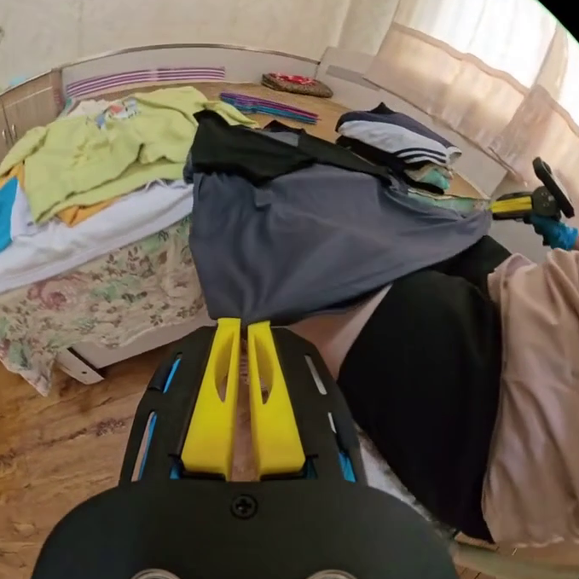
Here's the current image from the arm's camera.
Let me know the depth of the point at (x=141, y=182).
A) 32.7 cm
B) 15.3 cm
A)
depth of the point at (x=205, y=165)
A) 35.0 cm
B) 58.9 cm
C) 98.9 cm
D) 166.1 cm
A)
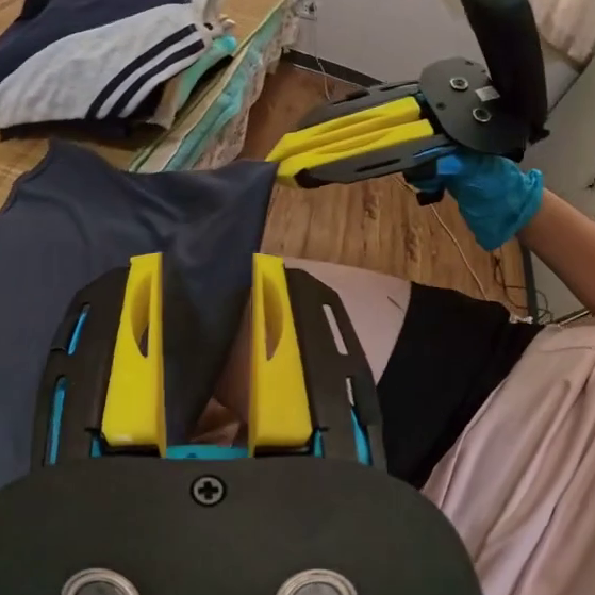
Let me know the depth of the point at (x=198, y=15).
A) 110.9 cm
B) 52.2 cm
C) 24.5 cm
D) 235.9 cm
C)
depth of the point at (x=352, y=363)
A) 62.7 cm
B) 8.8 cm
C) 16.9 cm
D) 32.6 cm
B)
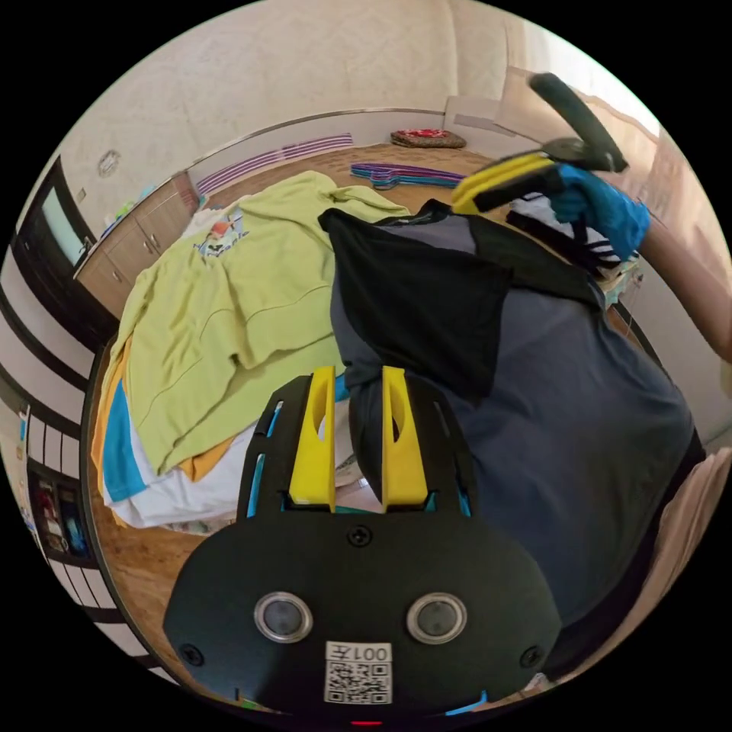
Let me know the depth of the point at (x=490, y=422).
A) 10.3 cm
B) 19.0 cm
B)
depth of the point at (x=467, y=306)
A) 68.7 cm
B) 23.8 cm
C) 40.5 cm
B)
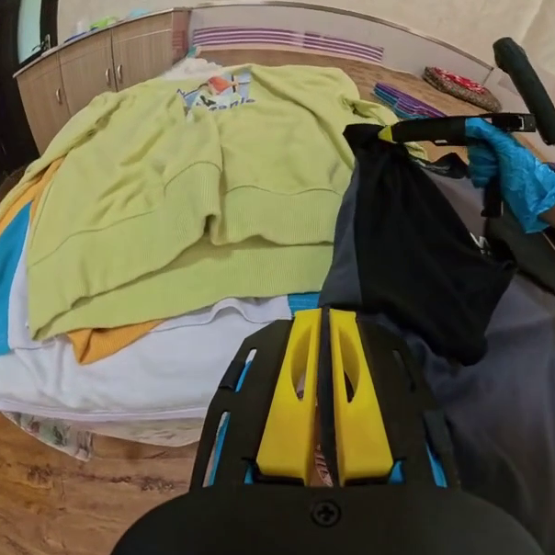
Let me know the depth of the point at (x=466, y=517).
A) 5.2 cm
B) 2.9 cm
B)
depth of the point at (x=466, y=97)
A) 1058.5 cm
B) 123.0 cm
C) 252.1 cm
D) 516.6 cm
B)
